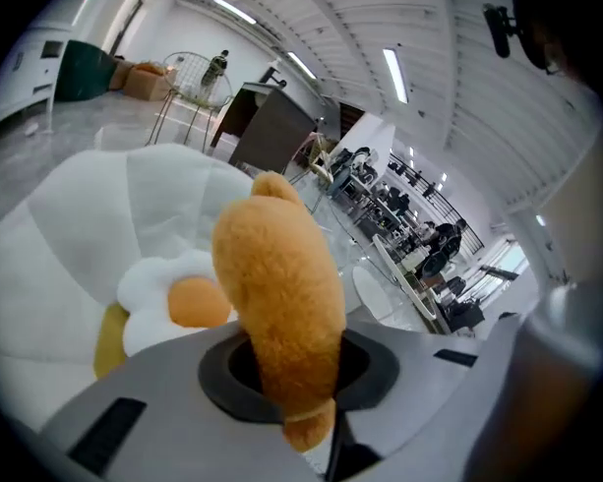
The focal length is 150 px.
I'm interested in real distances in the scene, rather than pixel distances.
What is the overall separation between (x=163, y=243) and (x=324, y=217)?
1844 millimetres

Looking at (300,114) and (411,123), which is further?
(411,123)

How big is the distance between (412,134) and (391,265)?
3817 millimetres

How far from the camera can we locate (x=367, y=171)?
3386 millimetres

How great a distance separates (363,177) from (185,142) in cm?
363.7

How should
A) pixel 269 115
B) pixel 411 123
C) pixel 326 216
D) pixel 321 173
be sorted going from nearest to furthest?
1. pixel 269 115
2. pixel 321 173
3. pixel 326 216
4. pixel 411 123

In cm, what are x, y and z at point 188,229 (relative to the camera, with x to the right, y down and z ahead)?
(-30.3, -3.0, 33.6)

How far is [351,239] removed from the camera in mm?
2091

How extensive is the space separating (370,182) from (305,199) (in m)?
2.327

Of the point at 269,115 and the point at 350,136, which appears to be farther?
the point at 350,136

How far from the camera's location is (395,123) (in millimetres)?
2717

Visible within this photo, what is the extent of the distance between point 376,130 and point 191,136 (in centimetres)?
411.3

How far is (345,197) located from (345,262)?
2.709 meters

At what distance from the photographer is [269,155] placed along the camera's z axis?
1.022m

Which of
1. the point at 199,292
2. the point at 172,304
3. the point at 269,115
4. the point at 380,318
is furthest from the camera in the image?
the point at 269,115

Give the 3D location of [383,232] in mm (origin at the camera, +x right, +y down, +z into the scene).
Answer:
(1863, -187, 3158)

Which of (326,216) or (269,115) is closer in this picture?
(269,115)

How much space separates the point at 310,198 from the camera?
222.9cm

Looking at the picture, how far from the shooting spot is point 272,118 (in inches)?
31.24

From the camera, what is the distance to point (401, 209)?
3086mm

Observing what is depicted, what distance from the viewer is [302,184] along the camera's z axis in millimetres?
2525

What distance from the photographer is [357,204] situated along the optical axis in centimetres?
365.0

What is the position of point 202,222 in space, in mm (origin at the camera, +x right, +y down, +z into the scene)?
(-278, -51, 363)
